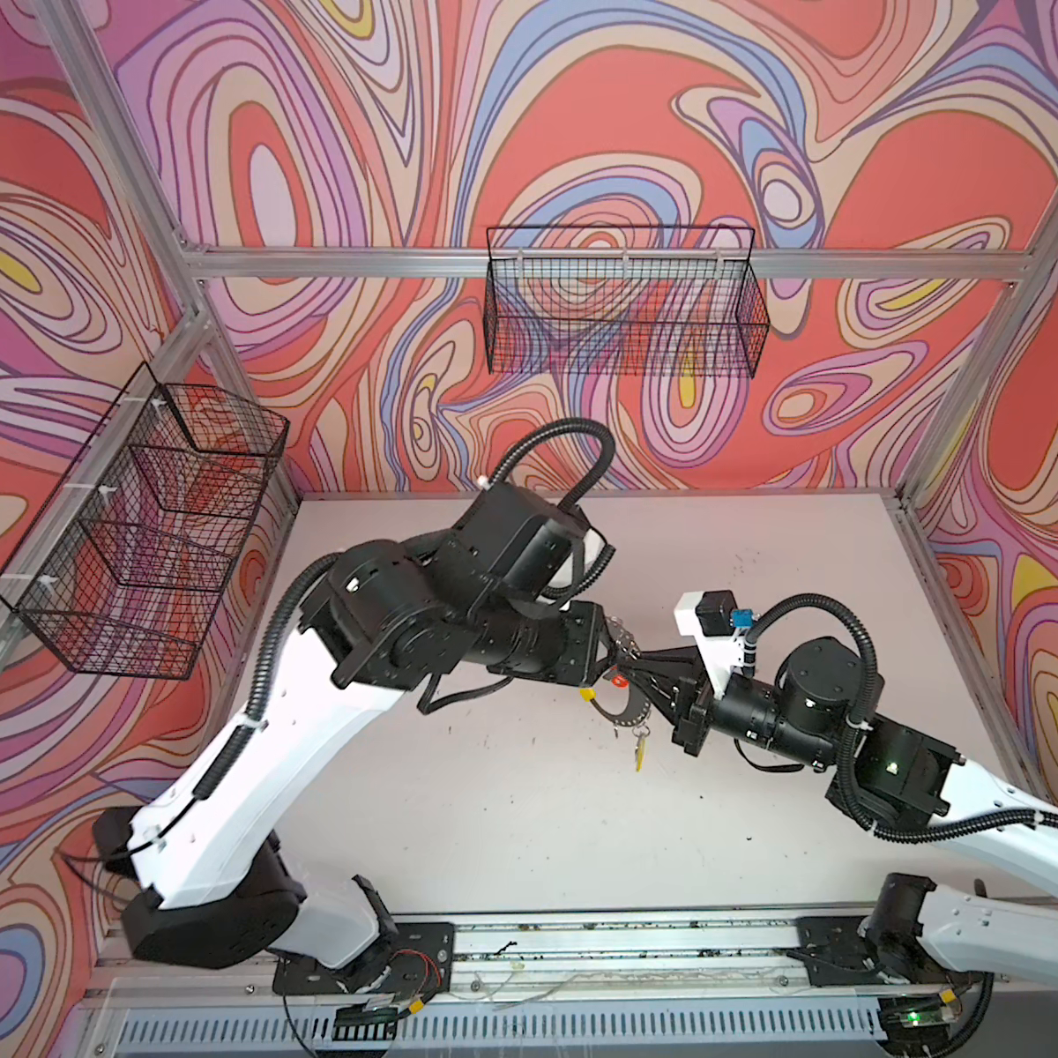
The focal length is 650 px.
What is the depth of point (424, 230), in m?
0.920
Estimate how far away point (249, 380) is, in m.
1.070
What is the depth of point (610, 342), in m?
1.049
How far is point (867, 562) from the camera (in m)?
1.143
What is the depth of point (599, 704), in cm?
69.0
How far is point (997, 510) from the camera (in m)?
1.024
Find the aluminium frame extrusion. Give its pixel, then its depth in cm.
(201, 250), 89.4 cm
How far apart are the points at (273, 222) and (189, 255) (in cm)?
12.3
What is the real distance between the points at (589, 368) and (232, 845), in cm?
89.8
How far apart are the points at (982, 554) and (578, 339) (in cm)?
75.4
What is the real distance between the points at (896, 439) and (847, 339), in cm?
25.7
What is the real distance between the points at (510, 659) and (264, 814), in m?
0.182
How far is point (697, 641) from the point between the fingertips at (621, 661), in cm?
10.9
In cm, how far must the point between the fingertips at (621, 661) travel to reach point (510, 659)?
19.5
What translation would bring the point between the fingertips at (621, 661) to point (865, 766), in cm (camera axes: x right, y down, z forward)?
19.3, 6.8, -11.1
